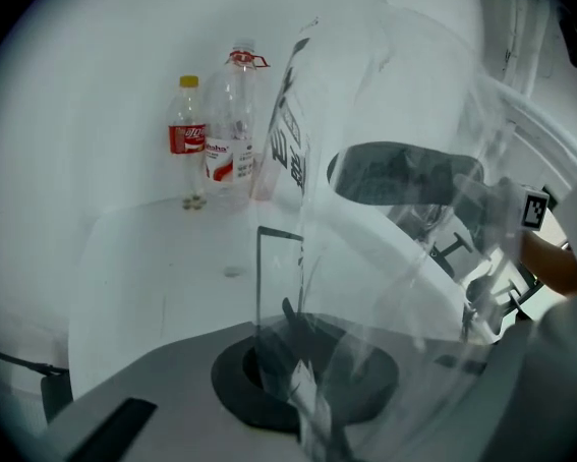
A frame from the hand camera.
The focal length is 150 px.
Please identify which of the spot at pixel column 223, row 314 and the spot at pixel column 177, row 165 is nearest the camera.
Answer: the spot at pixel column 223, row 314
Please identify which of the spot at pixel column 213, row 314 and the spot at pixel column 216, row 231 is nearest the camera.
Answer: the spot at pixel column 213, row 314
Please identify which of the spot at pixel column 191, row 303 and the spot at pixel column 215, row 198 is nearest the camera.
Answer: the spot at pixel column 191, row 303
The spot at pixel column 179, row 121 — depth?
Answer: 194 millimetres
